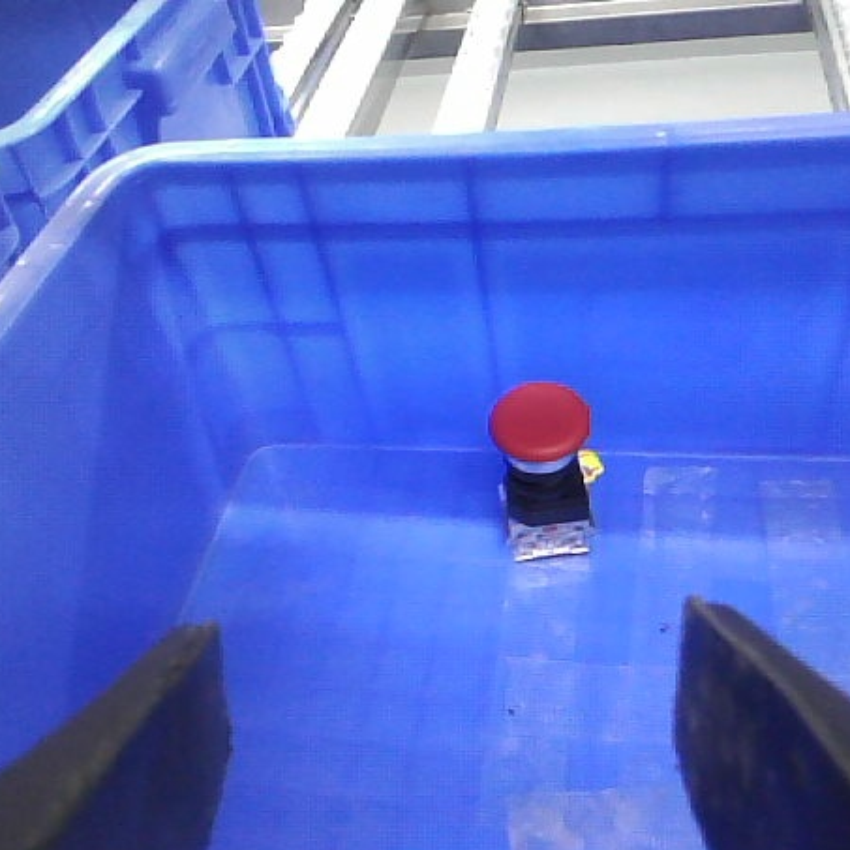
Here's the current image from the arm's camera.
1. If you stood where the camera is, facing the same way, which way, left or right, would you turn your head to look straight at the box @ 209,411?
left
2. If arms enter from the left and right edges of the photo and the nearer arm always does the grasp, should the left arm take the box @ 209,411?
yes
